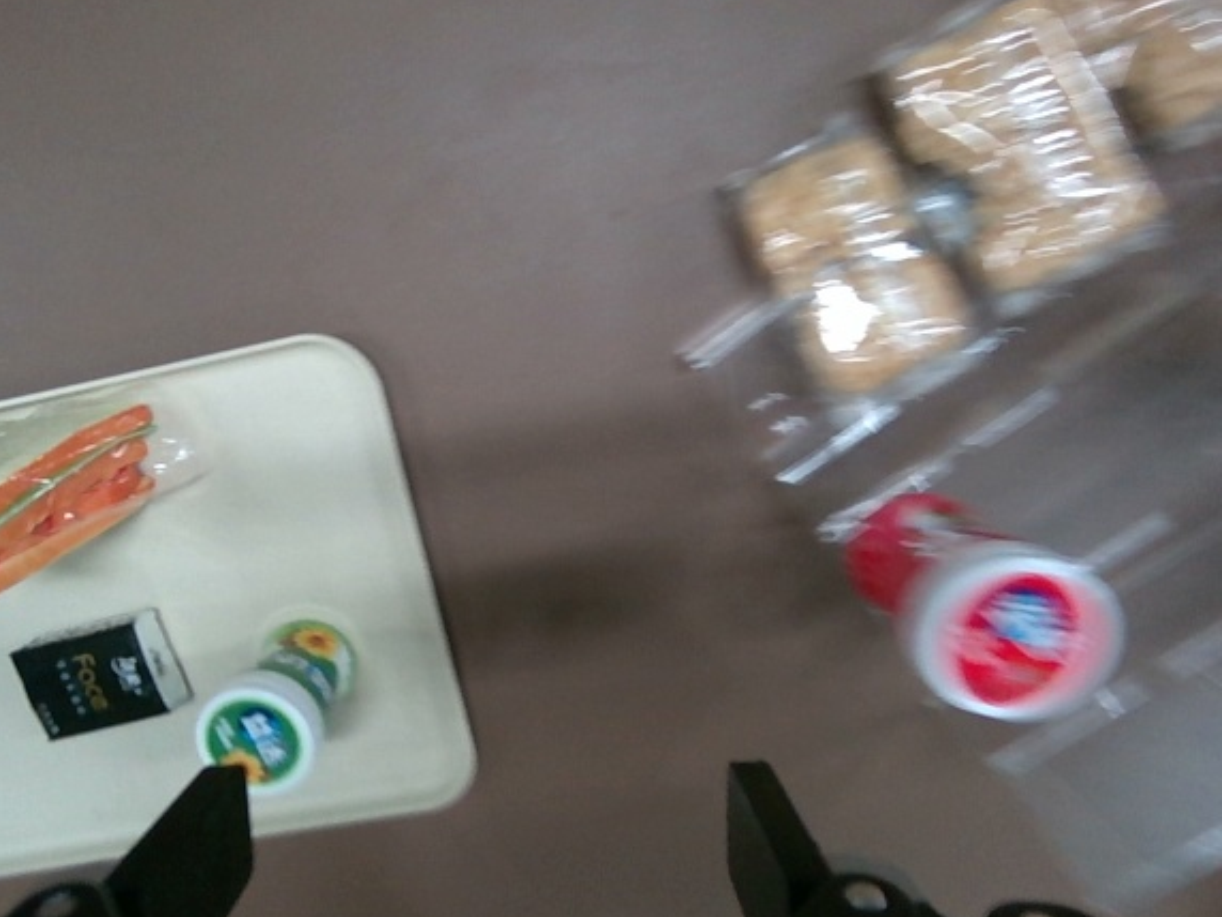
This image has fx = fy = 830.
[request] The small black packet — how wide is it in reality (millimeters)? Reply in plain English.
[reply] 75 mm
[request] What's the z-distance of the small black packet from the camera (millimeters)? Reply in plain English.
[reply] Approximately 423 mm.
